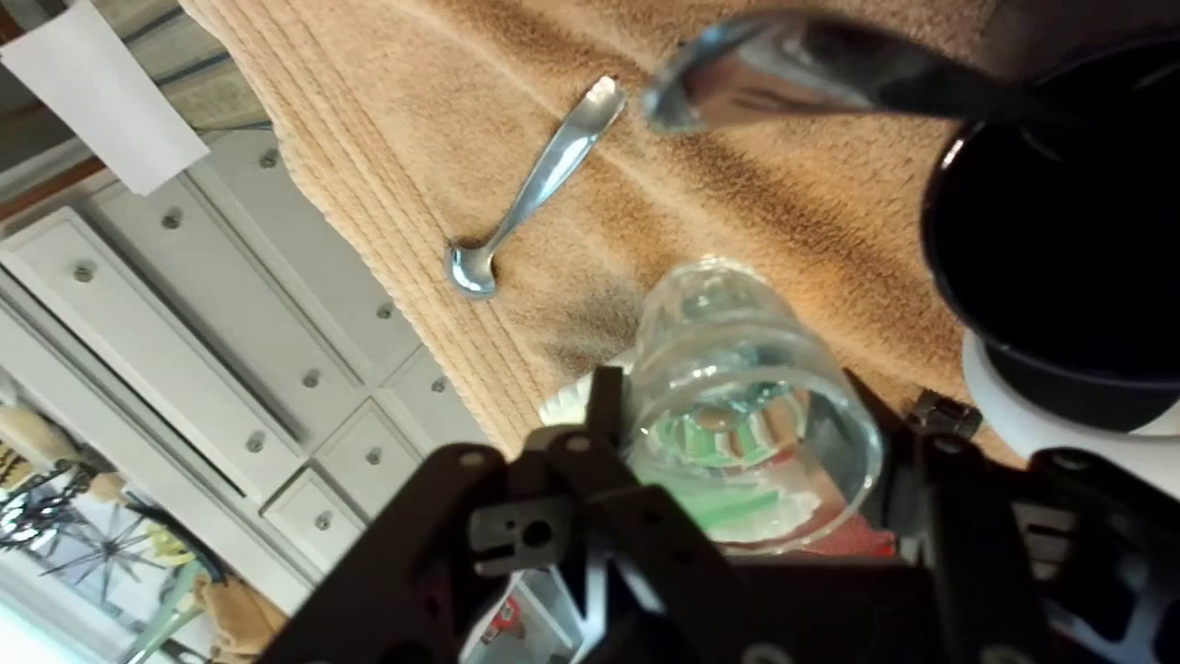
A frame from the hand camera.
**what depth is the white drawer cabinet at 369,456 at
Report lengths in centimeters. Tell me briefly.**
I'd say 169.7 cm.

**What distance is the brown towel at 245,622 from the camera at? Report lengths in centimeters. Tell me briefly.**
Estimated at 152.2 cm.

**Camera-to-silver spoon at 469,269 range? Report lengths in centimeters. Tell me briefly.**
About 40.5 cm.

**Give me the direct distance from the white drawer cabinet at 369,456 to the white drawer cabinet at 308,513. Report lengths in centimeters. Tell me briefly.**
Roughly 21.0 cm in a straight line.

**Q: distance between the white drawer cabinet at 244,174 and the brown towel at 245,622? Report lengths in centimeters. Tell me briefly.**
My estimate is 101.5 cm.

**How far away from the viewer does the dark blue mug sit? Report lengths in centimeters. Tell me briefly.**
Somewhere near 16.3 cm.

